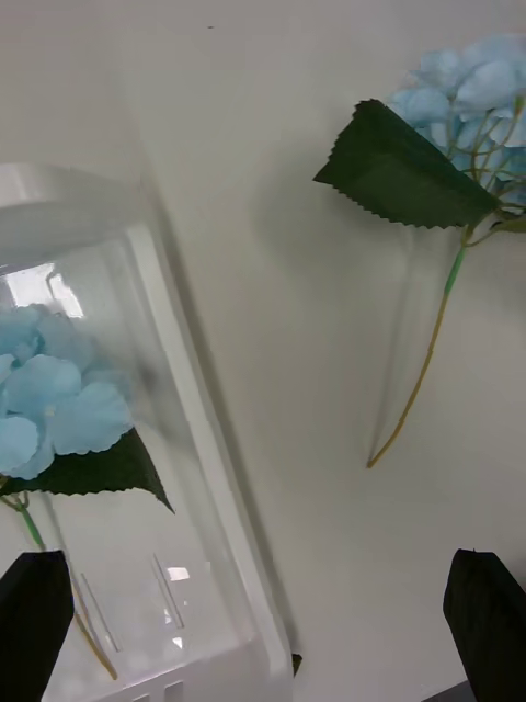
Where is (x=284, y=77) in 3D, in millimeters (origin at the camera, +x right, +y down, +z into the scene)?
(15, -173, 269)

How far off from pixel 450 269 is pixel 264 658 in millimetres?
319

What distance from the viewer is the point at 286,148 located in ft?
0.914

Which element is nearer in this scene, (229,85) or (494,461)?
(229,85)

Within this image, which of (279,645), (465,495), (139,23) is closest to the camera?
(139,23)

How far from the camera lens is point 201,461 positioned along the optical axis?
0.886 feet

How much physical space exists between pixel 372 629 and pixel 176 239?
0.367 m

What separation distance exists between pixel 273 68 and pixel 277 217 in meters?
0.090

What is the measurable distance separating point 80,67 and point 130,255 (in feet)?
0.373

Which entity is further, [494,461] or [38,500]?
[494,461]

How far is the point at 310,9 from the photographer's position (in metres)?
0.264

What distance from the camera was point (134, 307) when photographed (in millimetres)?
272

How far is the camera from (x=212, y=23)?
256mm

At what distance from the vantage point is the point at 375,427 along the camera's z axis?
0.334m

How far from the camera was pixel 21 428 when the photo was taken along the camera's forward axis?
0.191 meters

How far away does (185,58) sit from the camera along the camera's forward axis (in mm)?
257

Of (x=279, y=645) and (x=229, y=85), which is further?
(x=279, y=645)

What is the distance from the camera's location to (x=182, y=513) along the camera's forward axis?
30.9 cm

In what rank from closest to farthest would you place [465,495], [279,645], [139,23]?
[139,23]
[279,645]
[465,495]

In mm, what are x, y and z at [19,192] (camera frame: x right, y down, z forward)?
(-89, -59, 157)

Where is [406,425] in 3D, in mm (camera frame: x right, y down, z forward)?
(115, 58, 338)

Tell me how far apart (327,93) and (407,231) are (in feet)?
0.348

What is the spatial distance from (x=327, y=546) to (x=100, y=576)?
0.574 ft
